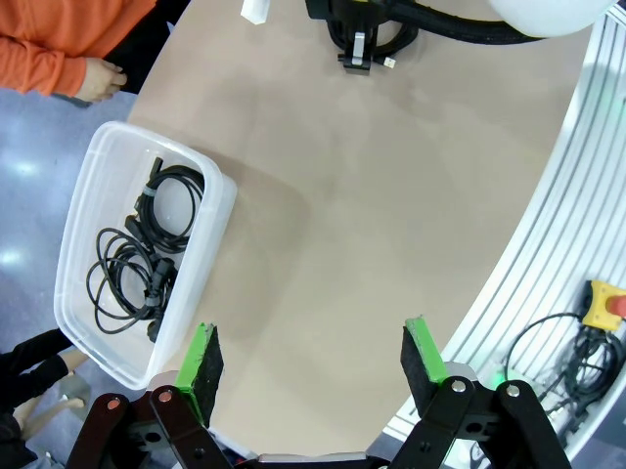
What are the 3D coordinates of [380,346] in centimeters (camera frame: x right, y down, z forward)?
(9.3, 14.1, 46.0)

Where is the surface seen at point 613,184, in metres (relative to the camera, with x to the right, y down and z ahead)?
(0.567, -0.108, 0.487)

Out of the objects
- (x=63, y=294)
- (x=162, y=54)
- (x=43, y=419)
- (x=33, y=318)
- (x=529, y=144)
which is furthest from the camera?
(x=33, y=318)

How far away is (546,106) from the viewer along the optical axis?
382mm

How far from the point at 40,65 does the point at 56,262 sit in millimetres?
1712

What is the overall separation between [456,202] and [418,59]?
0.198 metres

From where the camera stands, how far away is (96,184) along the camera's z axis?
0.434m

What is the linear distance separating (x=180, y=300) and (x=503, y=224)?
41.3cm

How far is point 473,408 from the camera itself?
0.297 feet

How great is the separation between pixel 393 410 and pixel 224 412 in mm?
270

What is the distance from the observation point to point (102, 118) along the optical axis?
156.9 centimetres

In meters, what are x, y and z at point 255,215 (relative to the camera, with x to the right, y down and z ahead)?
(-0.077, -0.036, 0.480)

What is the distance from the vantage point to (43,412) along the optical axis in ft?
5.325

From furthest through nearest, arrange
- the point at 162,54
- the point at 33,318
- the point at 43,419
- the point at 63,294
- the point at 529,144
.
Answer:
the point at 33,318
the point at 43,419
the point at 162,54
the point at 63,294
the point at 529,144

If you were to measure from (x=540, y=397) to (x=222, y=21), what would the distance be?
0.837m

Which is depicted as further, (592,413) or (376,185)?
(592,413)

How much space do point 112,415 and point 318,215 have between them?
1.290 feet

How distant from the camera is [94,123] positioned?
5.193 ft

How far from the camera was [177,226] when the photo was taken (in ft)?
1.618

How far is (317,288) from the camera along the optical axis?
47.1 cm

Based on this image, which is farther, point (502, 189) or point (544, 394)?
point (544, 394)

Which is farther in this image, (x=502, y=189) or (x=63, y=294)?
(x=63, y=294)

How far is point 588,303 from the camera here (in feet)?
1.626
